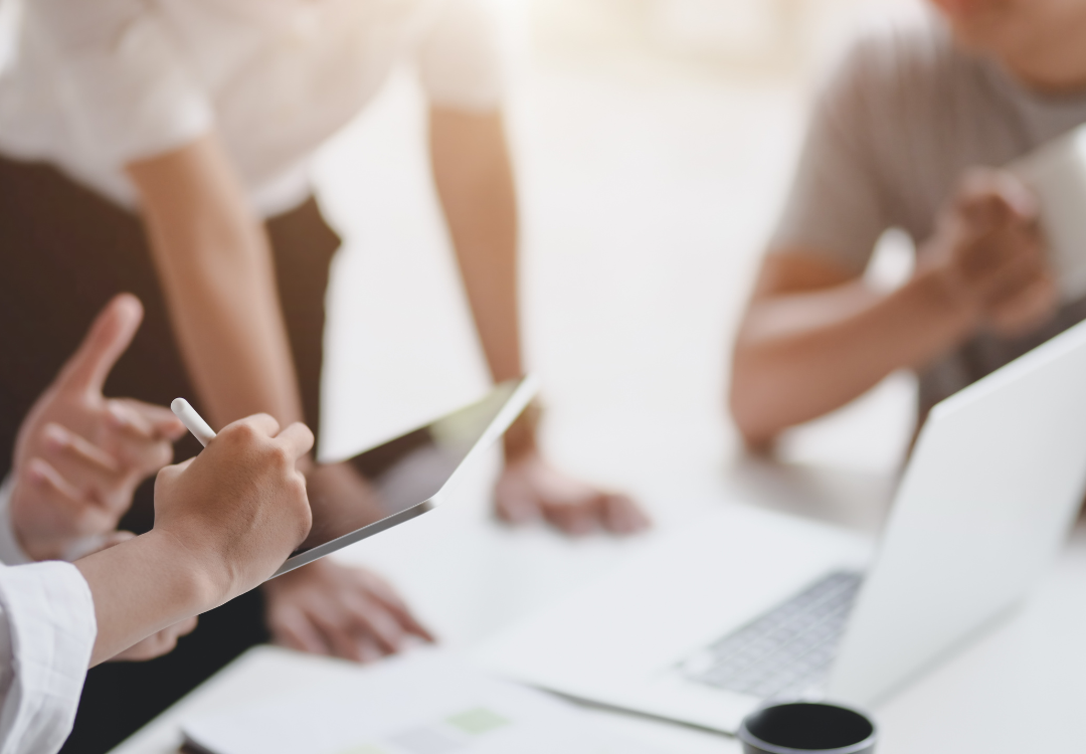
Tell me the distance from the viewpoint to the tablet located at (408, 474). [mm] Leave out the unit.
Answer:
953
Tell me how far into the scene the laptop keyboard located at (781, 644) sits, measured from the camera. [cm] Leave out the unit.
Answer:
114.5
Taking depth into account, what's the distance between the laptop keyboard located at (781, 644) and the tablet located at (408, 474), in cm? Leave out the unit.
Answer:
35.0
